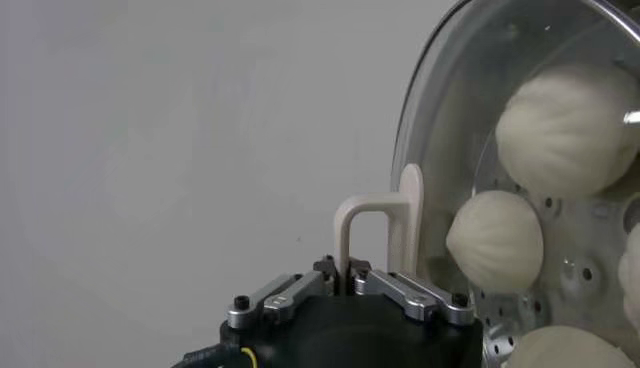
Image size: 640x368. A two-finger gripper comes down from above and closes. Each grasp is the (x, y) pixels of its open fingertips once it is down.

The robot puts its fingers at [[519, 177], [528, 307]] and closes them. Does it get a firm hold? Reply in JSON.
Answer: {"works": false, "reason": "slips"}

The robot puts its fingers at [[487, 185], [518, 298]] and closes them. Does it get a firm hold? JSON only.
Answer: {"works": true}

